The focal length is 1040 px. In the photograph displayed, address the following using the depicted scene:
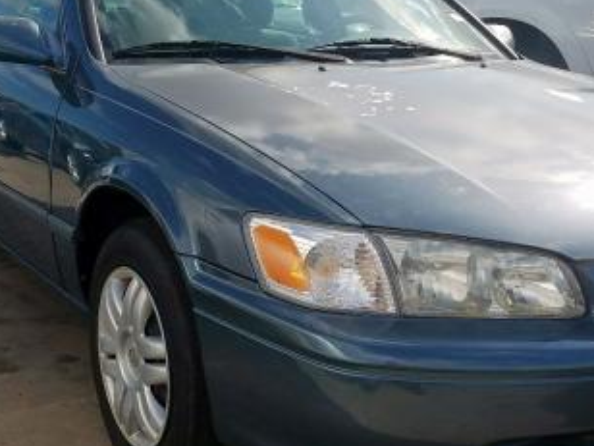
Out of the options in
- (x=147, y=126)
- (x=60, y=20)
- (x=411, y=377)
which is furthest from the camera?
(x=60, y=20)

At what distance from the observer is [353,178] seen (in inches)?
89.4

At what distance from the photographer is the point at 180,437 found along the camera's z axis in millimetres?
2496

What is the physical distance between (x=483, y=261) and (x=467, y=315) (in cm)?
12

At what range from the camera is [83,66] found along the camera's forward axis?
3.00 m

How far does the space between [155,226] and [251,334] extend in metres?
0.53

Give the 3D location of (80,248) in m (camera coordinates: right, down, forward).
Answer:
(-0.63, 0.07, 2.99)

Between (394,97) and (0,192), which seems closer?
(394,97)

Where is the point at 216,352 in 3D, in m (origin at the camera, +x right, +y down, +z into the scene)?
(-0.18, 0.29, 2.32)

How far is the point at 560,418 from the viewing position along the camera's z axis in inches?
81.2

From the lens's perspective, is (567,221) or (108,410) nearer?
(567,221)

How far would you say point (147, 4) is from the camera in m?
3.22

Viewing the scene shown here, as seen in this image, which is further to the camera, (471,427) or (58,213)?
(58,213)

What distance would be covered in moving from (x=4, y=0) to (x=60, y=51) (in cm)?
84

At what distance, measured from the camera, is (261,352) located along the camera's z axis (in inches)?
86.6

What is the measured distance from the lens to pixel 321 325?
209cm

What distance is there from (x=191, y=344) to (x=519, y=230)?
0.80 m

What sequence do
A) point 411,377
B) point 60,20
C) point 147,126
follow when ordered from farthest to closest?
point 60,20, point 147,126, point 411,377

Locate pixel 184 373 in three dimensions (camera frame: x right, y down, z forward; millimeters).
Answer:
(-265, 354, 2429)

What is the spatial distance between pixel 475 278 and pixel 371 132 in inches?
21.6

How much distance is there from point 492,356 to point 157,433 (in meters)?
0.99

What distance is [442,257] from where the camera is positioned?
2.12m

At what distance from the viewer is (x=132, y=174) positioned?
262 centimetres
